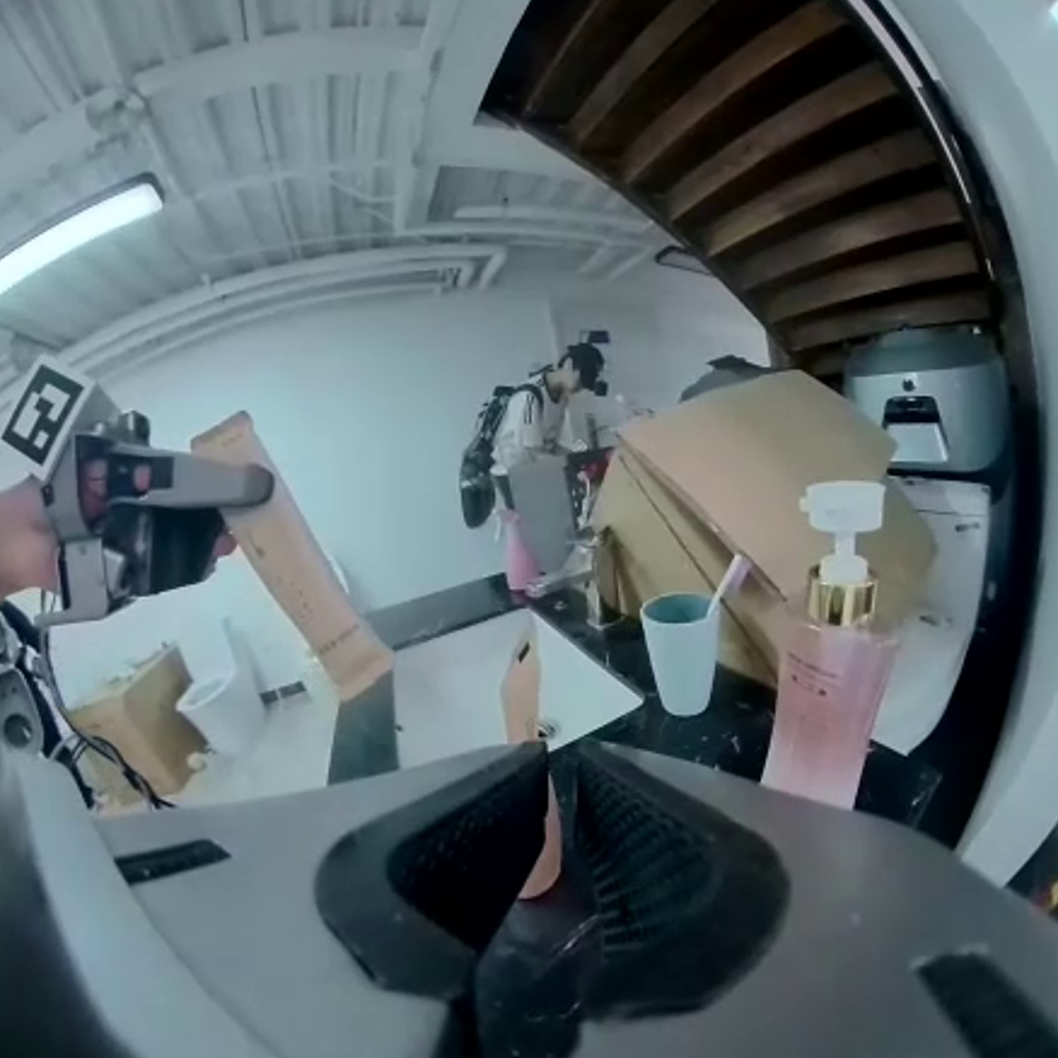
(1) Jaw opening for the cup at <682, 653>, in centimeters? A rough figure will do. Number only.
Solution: 6
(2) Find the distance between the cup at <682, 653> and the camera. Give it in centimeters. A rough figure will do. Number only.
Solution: 35
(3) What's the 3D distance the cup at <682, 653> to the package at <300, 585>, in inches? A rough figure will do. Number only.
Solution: 13
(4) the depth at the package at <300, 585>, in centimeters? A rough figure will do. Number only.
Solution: 21
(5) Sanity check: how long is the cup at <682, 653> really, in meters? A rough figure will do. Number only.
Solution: 0.14
